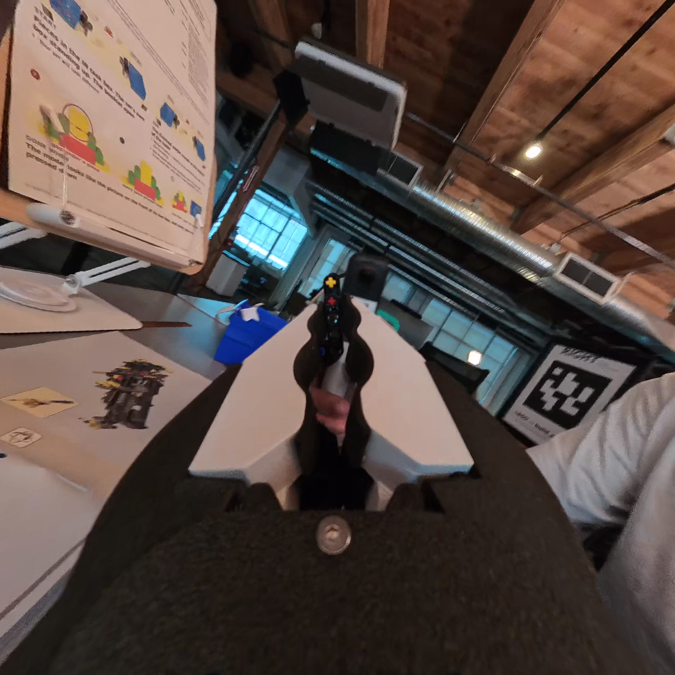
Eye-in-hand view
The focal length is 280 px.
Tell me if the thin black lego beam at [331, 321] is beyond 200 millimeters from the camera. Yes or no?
no
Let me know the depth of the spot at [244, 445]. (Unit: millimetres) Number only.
69
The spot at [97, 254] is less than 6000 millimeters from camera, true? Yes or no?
yes
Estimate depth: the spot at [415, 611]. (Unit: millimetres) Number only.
41
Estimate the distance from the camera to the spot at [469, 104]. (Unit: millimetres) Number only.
2955
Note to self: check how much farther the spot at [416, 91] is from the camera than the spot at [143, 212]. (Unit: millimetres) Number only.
2769
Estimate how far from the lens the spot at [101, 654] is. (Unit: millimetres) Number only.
38
